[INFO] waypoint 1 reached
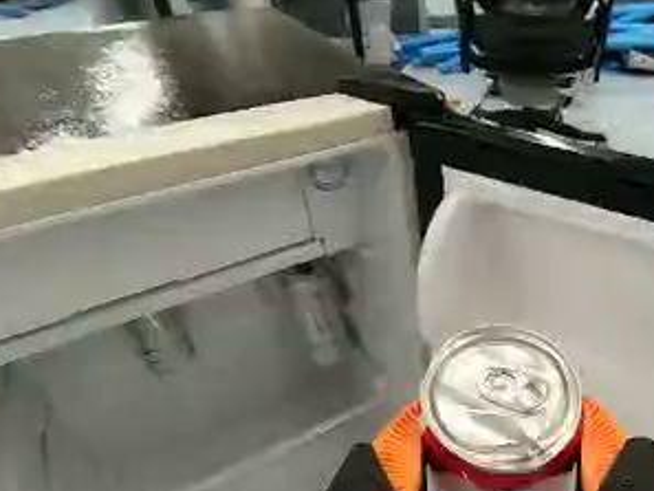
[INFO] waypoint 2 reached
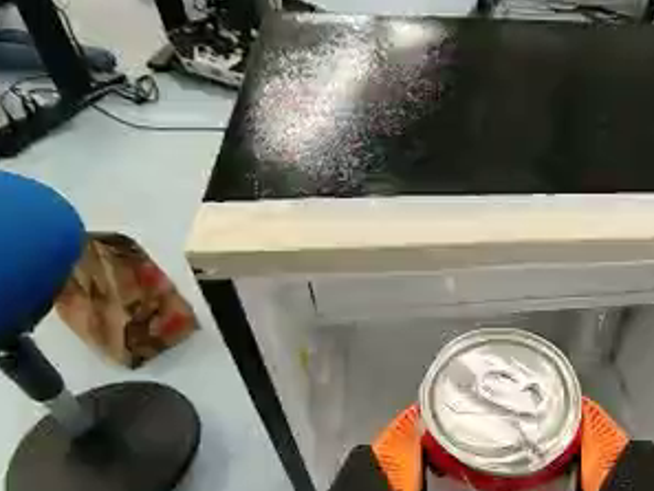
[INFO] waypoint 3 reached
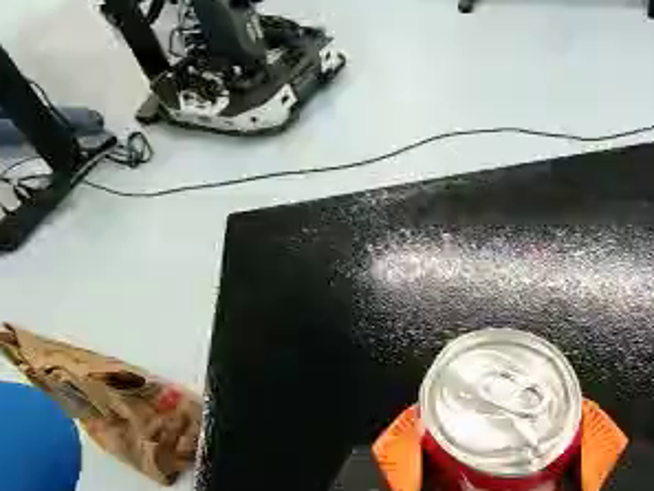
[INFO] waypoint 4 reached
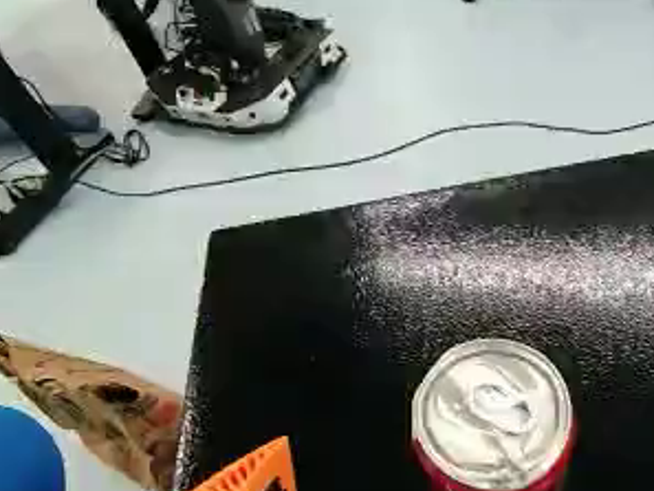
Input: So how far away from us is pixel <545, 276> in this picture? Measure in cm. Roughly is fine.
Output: Approximately 32 centimeters.
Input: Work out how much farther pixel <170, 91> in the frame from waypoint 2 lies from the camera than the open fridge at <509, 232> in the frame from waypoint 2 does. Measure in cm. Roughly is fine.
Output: 209 centimeters, approximately.
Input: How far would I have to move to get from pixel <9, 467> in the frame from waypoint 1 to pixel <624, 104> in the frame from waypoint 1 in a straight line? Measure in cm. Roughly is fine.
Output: Best guess: 281 centimeters.
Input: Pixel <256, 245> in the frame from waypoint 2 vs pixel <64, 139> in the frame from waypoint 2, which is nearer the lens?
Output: Going with pixel <256, 245> in the frame from waypoint 2.
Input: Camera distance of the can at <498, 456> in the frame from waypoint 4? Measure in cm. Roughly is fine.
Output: I'd estimate 15 centimeters.
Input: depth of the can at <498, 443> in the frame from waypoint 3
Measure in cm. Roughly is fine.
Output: The camera is 16 centimeters from the can at <498, 443> in the frame from waypoint 3.
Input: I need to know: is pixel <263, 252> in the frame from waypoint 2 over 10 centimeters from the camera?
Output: Yes
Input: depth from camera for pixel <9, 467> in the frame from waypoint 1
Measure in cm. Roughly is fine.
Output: Roughly 60 centimeters.
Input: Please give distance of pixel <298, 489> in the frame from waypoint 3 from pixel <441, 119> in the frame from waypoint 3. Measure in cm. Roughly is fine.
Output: Best guess: 188 centimeters.
